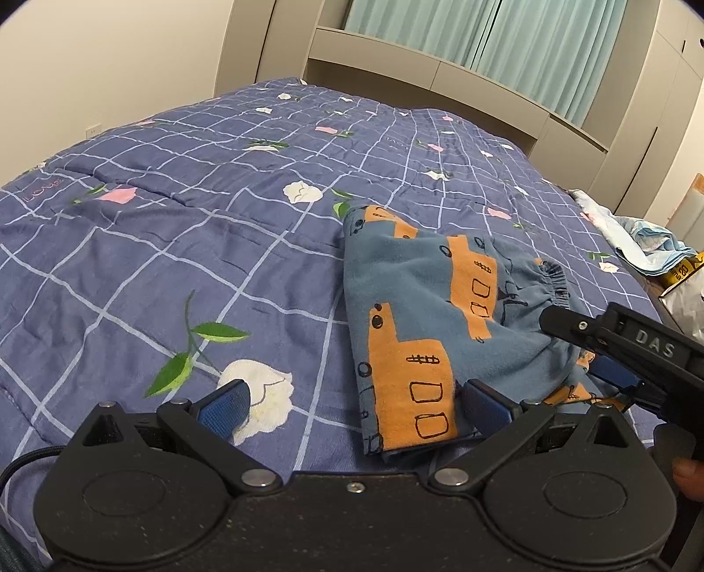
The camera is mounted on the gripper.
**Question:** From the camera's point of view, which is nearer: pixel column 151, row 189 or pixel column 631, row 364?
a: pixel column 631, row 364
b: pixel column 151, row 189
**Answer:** a

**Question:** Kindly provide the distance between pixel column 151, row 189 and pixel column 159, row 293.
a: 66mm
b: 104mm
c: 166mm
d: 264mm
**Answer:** c

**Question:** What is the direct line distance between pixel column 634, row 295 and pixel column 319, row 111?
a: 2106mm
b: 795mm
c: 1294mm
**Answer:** b

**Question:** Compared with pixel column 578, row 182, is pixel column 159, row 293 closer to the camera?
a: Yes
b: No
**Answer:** a

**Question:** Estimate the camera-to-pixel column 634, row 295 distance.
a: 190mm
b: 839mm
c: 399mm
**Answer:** c

